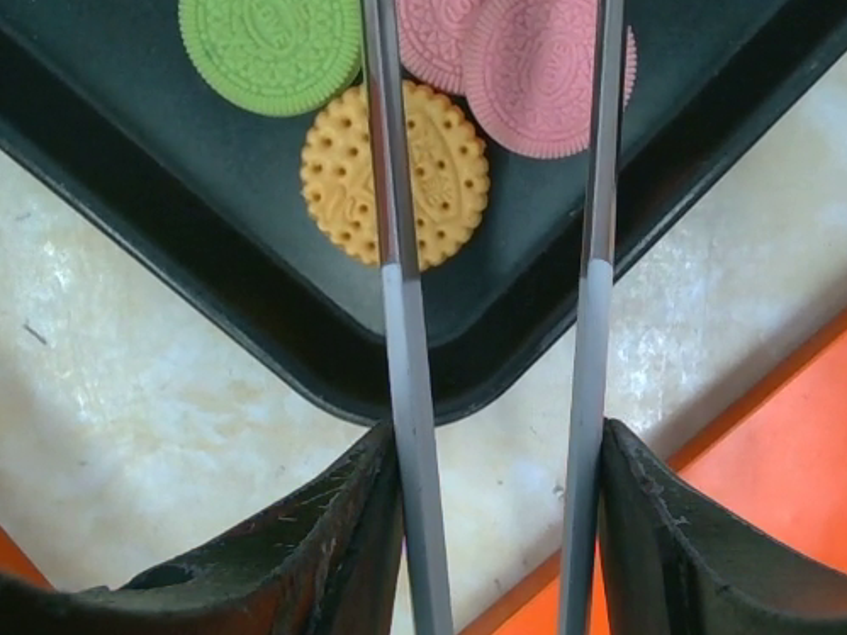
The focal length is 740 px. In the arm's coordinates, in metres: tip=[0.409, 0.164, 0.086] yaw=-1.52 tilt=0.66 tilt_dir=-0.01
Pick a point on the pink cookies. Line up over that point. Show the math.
Pink cookies: at (550, 61)
Where the gripper would land: (498, 378)
Gap right in the picture ≈ 0.013 m
Gap up in the picture ≈ 0.078 m
Picture right, in the arm's axes = (cos(yaw), sin(yaw)) = (cos(-1.52), sin(-1.52)) = (0.051, -0.999)
Picture up, in the arm's axes = (-sin(yaw), cos(yaw)) = (0.999, 0.051)
Move = gap right × picture right + gap up × picture up = 0.013 × (0.051, -0.999) + 0.078 × (0.999, 0.051) = (0.079, -0.009) m
New position = tip + move = (0.409, 0.164) + (0.079, -0.009) = (0.488, 0.155) m
Length of the move = √(0.079² + (-0.009)²) = 0.080 m
Lined up before moving (within 0.02 m)? 0.080 ≥ 0.02, so no
